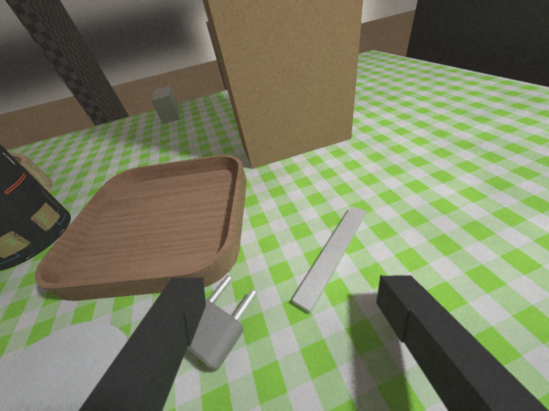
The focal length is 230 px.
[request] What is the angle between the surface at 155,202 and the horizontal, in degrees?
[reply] 0 deg
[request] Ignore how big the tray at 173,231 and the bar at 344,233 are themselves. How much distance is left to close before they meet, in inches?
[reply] 1.9 inches
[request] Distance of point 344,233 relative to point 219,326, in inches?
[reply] 3.7 inches
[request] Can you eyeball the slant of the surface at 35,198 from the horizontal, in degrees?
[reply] 88 deg
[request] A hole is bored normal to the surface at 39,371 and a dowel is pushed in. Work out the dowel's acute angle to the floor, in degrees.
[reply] 90 deg
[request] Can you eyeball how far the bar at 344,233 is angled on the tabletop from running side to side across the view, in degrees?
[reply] 55 deg
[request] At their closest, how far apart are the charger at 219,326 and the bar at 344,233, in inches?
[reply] 0.8 inches
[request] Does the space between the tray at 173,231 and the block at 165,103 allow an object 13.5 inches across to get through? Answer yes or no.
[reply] no
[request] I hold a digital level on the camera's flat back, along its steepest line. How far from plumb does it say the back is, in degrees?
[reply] 43 deg
